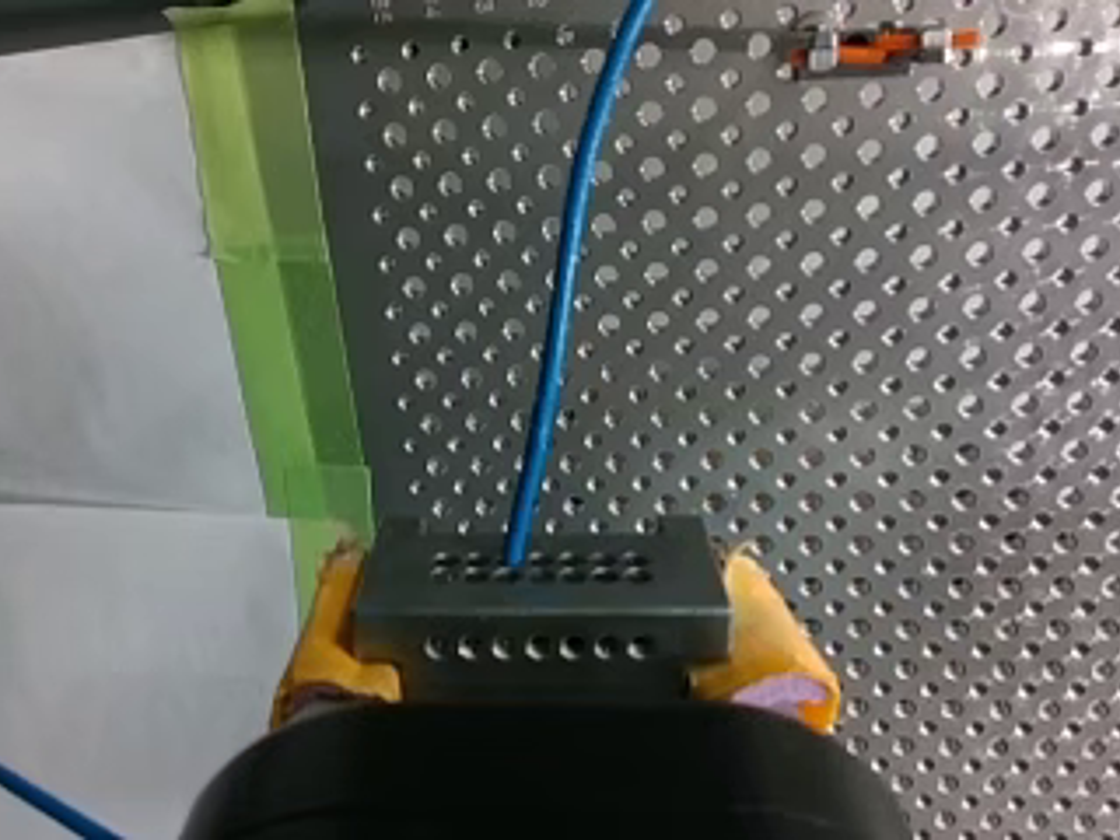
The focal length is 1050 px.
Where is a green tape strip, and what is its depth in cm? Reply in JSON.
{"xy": [236, 43], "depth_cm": 41.2}
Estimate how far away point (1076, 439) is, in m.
0.418
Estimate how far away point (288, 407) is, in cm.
46.5
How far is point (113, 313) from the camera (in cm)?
46.3
